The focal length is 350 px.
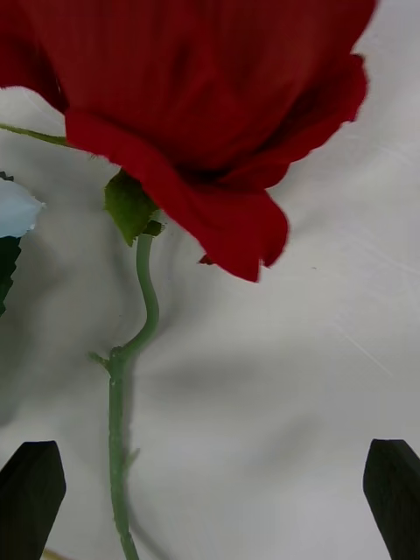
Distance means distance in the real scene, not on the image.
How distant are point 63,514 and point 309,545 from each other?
0.132m

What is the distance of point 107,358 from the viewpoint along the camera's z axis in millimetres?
144

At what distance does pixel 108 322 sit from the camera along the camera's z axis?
138 millimetres

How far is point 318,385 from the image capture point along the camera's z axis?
0.473 ft

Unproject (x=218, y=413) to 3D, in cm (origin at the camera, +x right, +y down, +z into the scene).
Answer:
(0.6, 5.8, 15.2)

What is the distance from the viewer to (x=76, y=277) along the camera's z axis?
13.2 centimetres

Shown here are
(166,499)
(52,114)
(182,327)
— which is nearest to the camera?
(52,114)

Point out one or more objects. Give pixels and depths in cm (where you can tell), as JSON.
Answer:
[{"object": "red flower", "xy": [201, 106]}, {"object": "green stem", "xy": [118, 420], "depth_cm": 15.4}]

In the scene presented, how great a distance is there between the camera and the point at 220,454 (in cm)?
16.0

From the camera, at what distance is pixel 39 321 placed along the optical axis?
139mm

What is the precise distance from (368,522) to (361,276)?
0.442 ft

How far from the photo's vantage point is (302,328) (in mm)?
135

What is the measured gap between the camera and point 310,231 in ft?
0.398

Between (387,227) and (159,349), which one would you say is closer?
(387,227)

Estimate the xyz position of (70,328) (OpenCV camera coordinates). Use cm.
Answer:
(-5.5, 1.9, 14.0)

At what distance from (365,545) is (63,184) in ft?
0.742

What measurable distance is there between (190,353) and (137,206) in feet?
0.255

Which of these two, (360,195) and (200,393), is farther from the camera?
(200,393)
